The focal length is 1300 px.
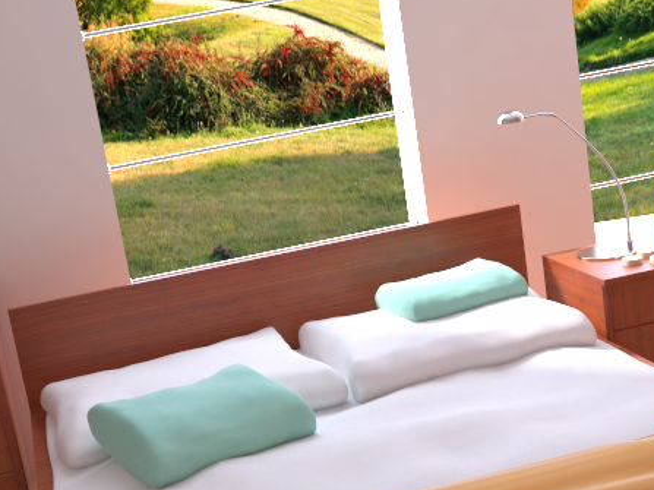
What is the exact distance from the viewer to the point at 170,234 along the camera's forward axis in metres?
5.79

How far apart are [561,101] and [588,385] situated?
49.9 inches

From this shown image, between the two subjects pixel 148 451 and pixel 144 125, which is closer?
pixel 148 451

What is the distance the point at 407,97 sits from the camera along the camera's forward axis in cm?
382

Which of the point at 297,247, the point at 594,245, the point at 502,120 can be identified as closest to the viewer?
the point at 502,120

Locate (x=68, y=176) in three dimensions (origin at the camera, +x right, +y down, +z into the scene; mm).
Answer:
(-719, -191, 3582)

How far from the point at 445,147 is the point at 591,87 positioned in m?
2.29

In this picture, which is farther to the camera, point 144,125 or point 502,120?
point 144,125

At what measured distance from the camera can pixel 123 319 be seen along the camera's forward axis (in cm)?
343

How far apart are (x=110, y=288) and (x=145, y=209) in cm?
236

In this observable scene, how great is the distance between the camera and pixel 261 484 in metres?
2.54

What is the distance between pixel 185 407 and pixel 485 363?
0.75 m

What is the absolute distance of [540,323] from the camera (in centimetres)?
313

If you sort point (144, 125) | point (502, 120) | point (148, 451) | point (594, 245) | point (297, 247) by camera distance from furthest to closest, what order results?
point (144, 125), point (297, 247), point (594, 245), point (502, 120), point (148, 451)

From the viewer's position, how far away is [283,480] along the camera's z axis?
2.54 metres

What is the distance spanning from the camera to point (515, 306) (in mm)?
3234

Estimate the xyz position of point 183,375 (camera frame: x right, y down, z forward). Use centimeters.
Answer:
(-35, 32, 313)

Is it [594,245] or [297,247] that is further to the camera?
[297,247]

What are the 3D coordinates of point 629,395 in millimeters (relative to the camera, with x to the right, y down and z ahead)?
(635, 319, 2769)

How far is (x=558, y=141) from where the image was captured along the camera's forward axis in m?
3.92

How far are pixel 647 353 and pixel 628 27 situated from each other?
9.44ft

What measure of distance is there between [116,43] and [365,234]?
2139 millimetres

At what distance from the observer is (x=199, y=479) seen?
102 inches
